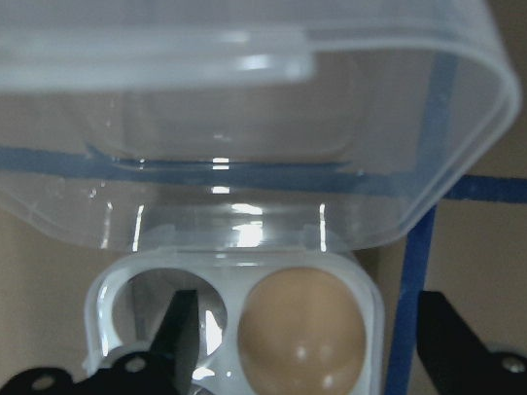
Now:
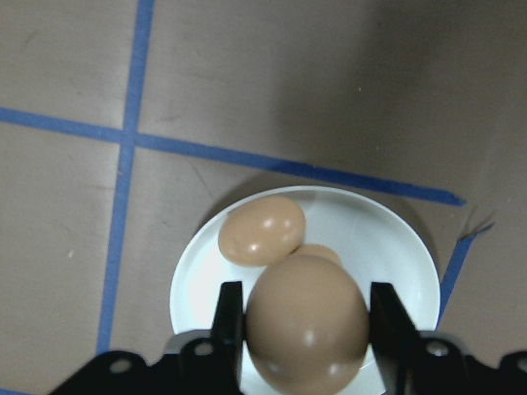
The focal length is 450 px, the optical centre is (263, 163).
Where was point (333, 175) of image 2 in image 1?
out of view
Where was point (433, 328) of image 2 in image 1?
out of view
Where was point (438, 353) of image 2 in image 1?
on the gripper
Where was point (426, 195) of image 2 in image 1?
out of view
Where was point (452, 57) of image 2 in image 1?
out of view
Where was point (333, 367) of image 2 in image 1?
moved
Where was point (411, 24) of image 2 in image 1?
out of view
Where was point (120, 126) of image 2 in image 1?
out of view
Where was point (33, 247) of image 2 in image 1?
out of view
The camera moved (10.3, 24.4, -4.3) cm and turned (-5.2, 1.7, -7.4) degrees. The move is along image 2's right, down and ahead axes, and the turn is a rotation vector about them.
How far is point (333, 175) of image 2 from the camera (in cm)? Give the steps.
Match in image 1: out of view, so can't triangulate
Depth by eye: about 30.1 cm
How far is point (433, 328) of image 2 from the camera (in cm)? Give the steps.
Match in image 1: out of view, so can't triangulate
Depth by eye: about 31.6 cm
